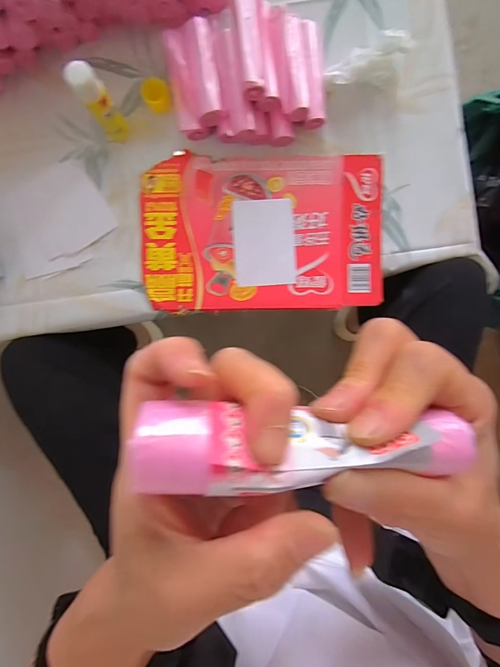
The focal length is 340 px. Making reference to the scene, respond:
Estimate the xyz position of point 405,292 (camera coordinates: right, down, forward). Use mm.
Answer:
(215, -56, 467)

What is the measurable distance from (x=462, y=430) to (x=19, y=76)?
0.630m

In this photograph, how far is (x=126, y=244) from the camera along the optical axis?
465 millimetres

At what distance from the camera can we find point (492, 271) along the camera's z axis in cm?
51.1

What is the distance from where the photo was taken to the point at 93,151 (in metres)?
0.454

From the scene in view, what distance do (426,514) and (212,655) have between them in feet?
0.585

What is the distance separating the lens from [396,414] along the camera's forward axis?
0.397ft

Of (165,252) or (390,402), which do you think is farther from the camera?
(165,252)

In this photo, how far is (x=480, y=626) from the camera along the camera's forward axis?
8.02 inches

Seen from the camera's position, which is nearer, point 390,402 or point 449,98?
point 390,402

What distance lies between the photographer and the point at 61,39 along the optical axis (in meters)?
0.420

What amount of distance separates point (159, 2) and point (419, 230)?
42.3 centimetres

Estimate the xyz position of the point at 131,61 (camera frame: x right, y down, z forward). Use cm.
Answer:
(-15.7, -35.9, 44.7)

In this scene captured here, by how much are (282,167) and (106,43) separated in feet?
0.910

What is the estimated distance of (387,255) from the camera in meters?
0.456

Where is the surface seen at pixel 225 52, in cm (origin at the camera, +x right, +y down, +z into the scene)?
(-3.0, -33.6, 40.6)

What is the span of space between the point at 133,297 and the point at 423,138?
0.438m

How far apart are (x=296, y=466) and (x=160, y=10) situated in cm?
53.9

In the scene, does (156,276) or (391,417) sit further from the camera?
(156,276)

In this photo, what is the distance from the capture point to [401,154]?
45.0cm

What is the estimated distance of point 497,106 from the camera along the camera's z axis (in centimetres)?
48.5
